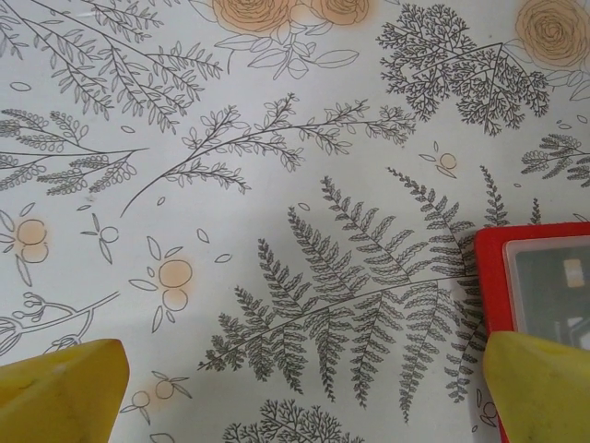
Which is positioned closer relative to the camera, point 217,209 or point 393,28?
point 217,209

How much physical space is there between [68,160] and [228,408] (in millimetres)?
117

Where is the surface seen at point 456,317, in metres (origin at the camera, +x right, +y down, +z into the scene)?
(0.066, 0.040, 0.149)

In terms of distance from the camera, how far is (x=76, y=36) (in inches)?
6.03

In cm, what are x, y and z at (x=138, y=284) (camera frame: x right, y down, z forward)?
(-6.2, 2.4, 14.0)

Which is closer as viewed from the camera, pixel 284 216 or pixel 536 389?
pixel 536 389

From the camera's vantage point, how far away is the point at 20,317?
134 mm

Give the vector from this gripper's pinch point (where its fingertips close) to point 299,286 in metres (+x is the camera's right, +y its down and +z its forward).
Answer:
(-0.001, -0.008, 0.052)

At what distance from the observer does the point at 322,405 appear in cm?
13.9

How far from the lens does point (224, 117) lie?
153 mm

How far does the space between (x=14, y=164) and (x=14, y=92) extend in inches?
1.22

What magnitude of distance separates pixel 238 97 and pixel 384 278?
99 mm

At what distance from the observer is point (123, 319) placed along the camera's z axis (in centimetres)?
13.7

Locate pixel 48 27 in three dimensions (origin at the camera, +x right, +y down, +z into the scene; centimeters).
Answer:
(-10.7, -8.4, 15.3)

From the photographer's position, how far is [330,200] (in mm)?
152

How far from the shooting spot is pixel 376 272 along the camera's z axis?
0.149 metres

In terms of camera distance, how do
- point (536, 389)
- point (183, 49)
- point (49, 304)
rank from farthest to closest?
1. point (183, 49)
2. point (49, 304)
3. point (536, 389)

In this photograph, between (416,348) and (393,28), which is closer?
(416,348)

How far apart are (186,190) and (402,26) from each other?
12.6cm

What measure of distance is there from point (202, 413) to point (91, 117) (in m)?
0.127

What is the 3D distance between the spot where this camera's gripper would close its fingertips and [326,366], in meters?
0.054

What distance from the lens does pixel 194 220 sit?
146 mm

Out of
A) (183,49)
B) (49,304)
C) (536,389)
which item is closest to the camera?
(536,389)

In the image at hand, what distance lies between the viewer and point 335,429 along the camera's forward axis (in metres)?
0.138

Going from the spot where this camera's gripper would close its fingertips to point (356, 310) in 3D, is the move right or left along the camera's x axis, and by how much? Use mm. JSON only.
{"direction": "right", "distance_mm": 22}

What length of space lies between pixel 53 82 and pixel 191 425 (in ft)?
0.491

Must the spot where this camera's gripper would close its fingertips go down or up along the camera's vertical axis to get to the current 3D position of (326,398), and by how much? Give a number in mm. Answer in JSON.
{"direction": "down", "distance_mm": 34}
